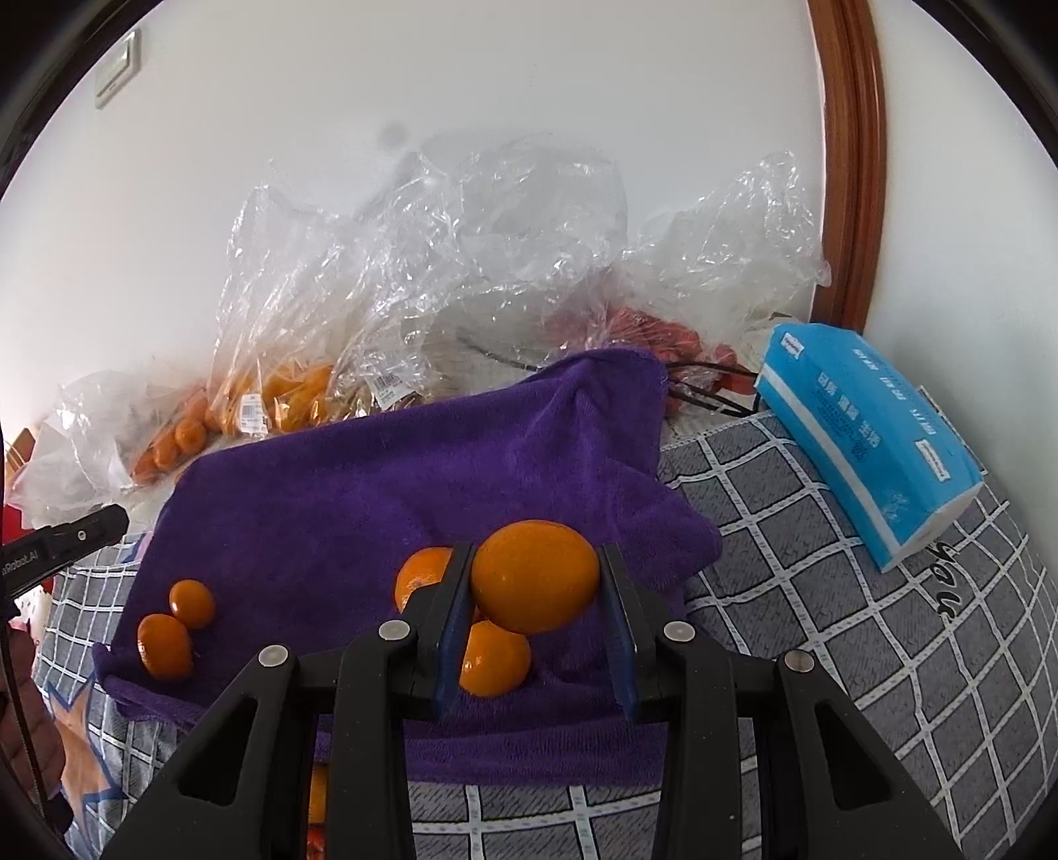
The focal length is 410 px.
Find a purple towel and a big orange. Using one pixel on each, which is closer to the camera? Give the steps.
Purple towel: pixel (299, 530), depth ≈ 23.3 cm
Big orange: pixel (534, 574), depth ≈ 9.6 cm
Depths: 9.6 < 23.3
Closer to the camera: big orange
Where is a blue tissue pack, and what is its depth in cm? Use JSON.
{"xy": [828, 398], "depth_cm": 18.4}
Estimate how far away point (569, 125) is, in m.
0.281
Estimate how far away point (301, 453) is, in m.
0.260
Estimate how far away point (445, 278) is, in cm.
24.7
